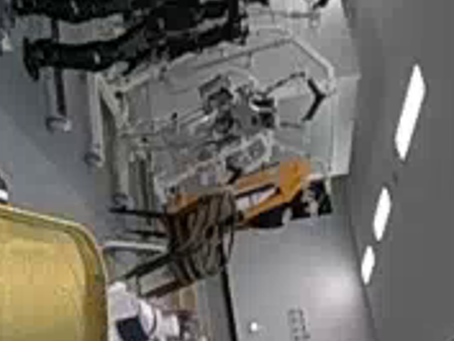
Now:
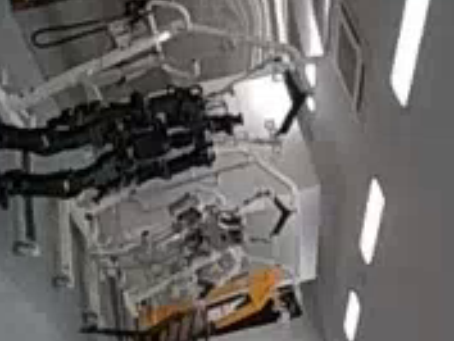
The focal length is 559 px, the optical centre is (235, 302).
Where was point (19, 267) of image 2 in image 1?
[52, 145]
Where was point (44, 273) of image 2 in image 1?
[76, 151]
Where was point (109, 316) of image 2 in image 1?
[138, 199]
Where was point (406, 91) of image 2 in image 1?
out of view
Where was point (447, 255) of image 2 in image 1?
out of view
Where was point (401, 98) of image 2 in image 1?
out of view
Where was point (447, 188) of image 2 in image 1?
out of view
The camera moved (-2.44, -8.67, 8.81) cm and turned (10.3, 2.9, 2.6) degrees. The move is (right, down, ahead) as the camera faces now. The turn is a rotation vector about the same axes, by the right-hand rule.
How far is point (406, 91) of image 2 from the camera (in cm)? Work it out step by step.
Match in image 1: out of view, so can't triangulate
Depth by eye ≈ 415.7 cm
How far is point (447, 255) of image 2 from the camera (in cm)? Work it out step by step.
Match in image 1: out of view, so can't triangulate
Depth by eye ≈ 412.6 cm
